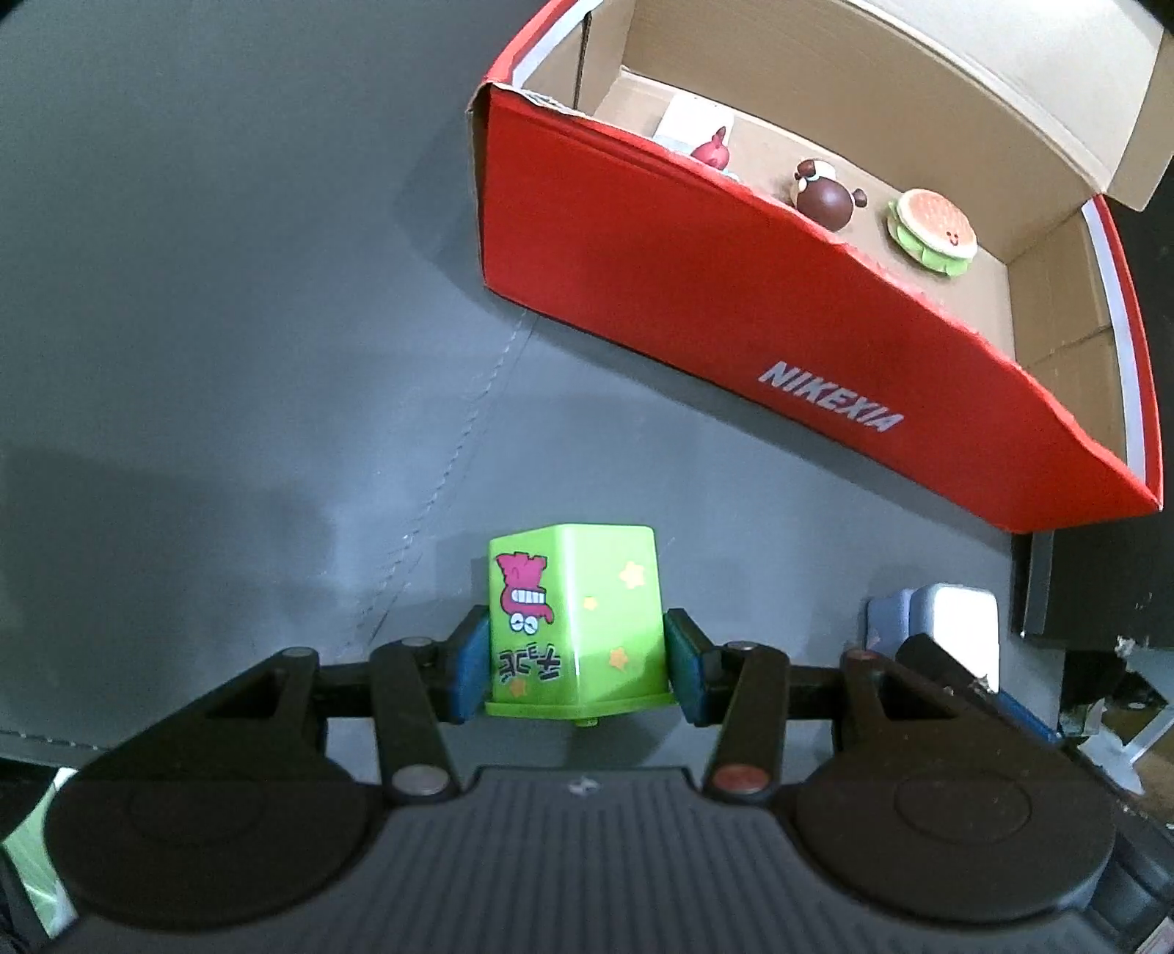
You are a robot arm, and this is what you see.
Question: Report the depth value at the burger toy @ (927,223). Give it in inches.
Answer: 9.4 in

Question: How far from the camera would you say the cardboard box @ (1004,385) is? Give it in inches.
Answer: 5.3 in

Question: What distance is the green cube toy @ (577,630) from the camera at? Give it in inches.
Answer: 4.9 in

